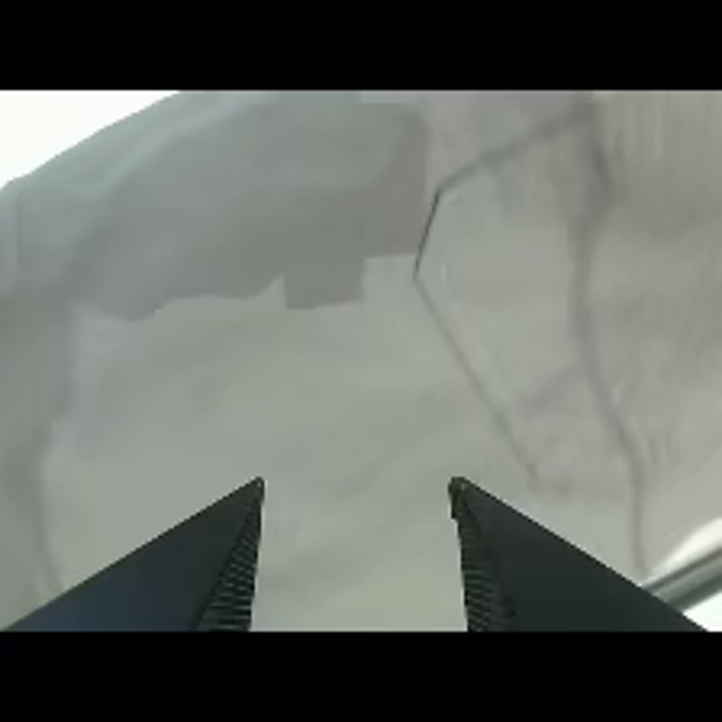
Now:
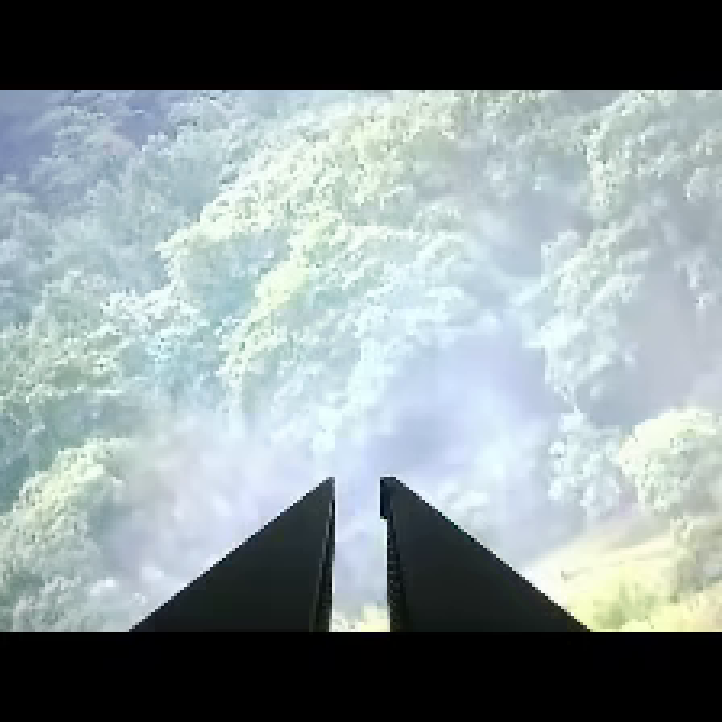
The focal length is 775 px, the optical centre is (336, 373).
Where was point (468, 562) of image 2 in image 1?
on the gripper
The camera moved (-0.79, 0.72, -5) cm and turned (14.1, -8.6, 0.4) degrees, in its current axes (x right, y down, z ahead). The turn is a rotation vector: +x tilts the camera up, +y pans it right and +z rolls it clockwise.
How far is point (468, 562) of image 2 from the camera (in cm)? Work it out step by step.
In image 1: it moves with the camera, so can't triangulate
Depth ≈ 12.7 cm
